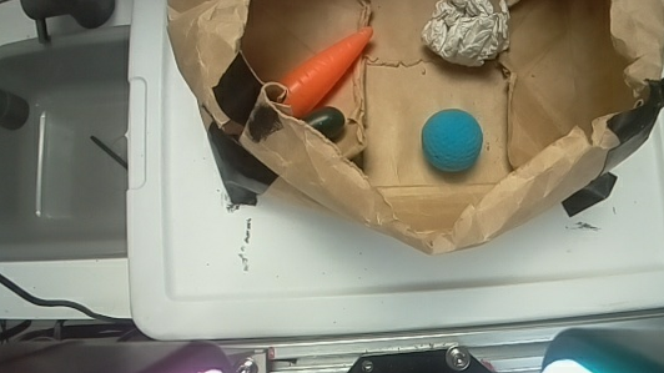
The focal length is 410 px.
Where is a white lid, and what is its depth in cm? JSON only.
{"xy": [406, 273], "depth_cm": 28.2}
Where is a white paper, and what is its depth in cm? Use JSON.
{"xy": [467, 26], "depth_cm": 26.0}
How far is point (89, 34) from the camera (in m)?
0.321
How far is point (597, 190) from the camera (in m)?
0.264
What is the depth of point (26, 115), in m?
0.321
